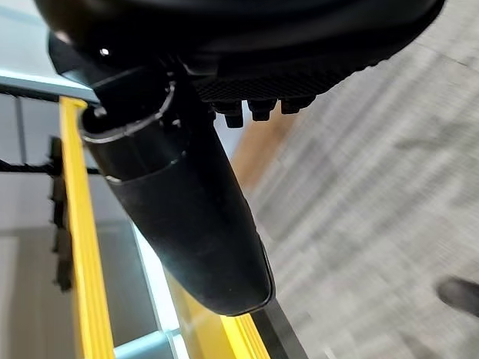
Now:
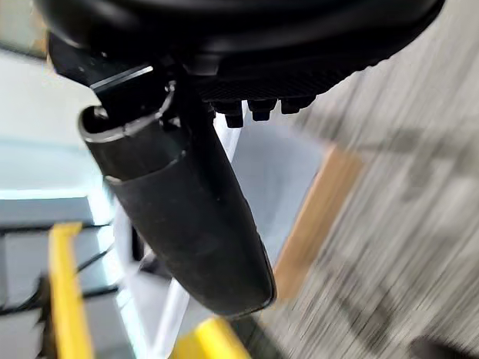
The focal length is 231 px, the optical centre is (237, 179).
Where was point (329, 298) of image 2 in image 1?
[263, 186]
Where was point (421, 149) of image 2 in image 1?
hidden
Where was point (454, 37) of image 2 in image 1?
out of view
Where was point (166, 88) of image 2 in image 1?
on the gripper
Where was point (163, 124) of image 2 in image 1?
on the gripper
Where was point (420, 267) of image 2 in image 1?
[325, 164]
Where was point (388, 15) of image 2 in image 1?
on the gripper
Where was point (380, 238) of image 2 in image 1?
[307, 141]
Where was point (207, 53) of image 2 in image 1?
on the gripper
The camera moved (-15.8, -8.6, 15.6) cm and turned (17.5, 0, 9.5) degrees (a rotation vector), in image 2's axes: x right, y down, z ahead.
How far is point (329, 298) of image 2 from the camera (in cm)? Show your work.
In image 1: (263, 186)
Lens distortion: small
Without the rotation = (263, 186) rotated by (-17.5, 0, -9.5) degrees = (271, 254)
Parallax in x = 271 − 329 = -58 px
Pixels from centre = 271 − 237 = 34 px
Depth = (focal length × move right − pixels from centre × move ahead) / parallax = (231 × (-15.8) − 34 × 15.6) / (-58) = (-3649.8 − 530.4) / (-58) = -4180.2 / (-58) = 72.1 cm
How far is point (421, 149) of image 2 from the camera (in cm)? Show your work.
In image 1: hidden, so can't triangulate
Depth ≈ 56.4 cm
